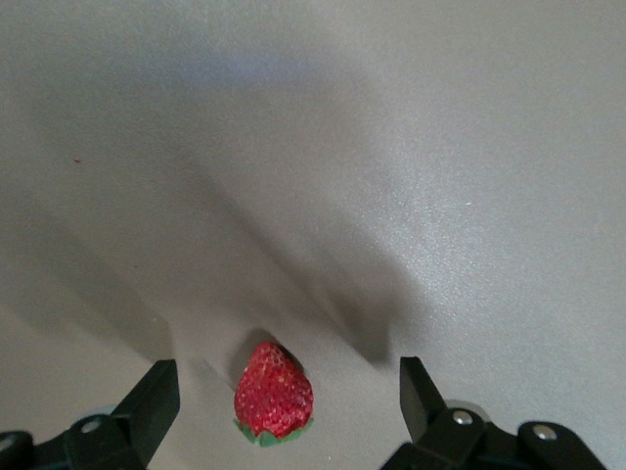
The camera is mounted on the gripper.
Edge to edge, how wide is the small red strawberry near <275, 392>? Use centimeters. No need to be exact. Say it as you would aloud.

Three centimetres

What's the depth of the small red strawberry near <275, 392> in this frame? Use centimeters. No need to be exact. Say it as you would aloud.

Fourteen centimetres

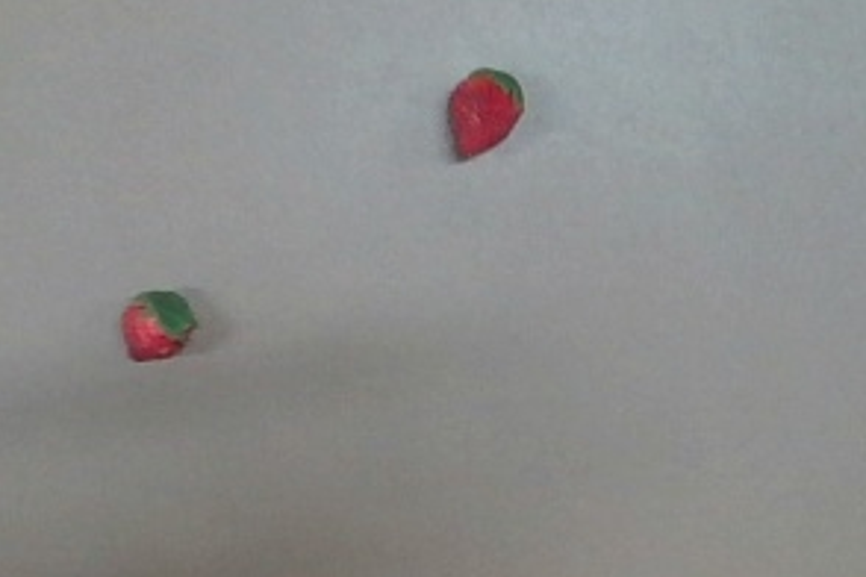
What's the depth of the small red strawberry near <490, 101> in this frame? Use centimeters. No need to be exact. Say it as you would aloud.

Fifty centimetres

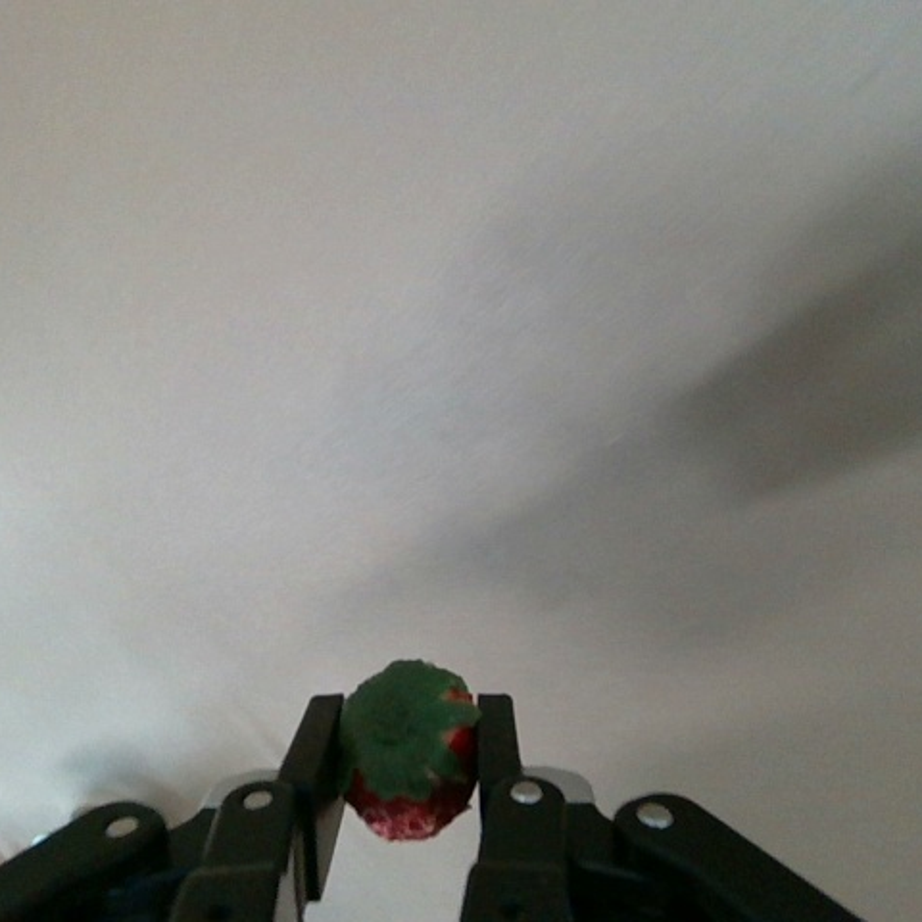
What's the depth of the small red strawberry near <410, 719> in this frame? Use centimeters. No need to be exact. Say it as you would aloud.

Thirteen centimetres

